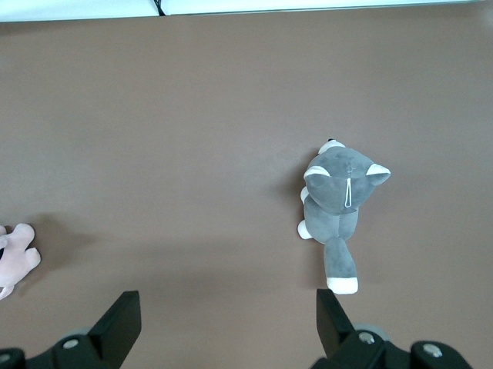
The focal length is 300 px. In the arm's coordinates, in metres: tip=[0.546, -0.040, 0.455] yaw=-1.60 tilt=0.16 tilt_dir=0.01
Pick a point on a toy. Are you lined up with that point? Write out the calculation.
Toy: at (341, 177)
Going straight down, the gripper lands at: (243, 223)
Gap right in the picture: about 0.161 m
Gap up in the picture: about 0.085 m
Picture right, in the arm's axes = (cos(yaw), sin(yaw)) = (cos(-1.60), sin(-1.60)) = (-0.029, -1.000)
Picture up, in the arm's axes = (-sin(yaw), cos(yaw)) = (1.000, -0.029)
Move = gap right * picture right + gap up * picture up = 0.161 * (-0.029, -1.000) + 0.085 * (1.000, -0.029) = (0.080, -0.163) m
New position = tip + move = (0.546, -0.040) + (0.080, -0.163) = (0.626, -0.203) m
Length of the move = sqrt(0.080^2 + (-0.163)^2) = 0.182 m
Lined up (within 0.02 m)? 0.182 >= 0.02, so no
